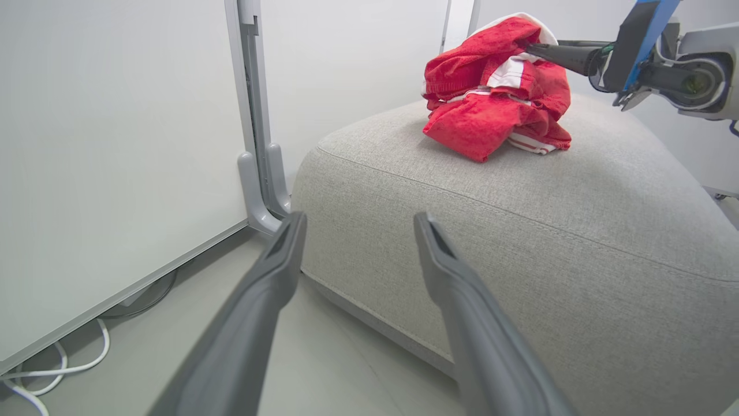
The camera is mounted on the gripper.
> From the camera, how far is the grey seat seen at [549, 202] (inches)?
11.0 inches
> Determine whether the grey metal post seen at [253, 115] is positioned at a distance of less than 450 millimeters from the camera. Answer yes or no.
no
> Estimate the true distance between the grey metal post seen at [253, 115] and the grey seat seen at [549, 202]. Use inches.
22.8 inches
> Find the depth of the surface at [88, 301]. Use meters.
0.429 meters
